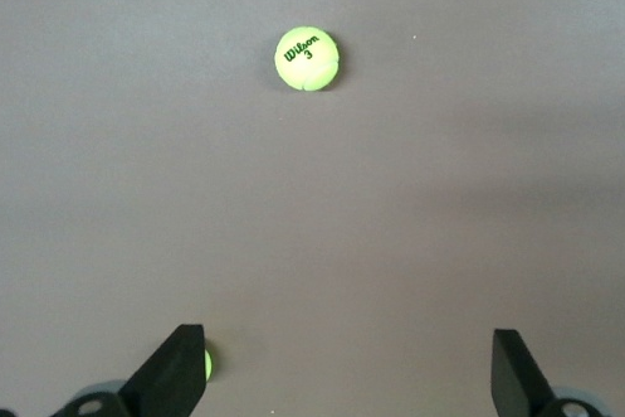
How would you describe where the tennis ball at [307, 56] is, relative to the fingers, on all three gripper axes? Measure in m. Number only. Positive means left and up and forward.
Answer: 0.065, 0.151, 0.355
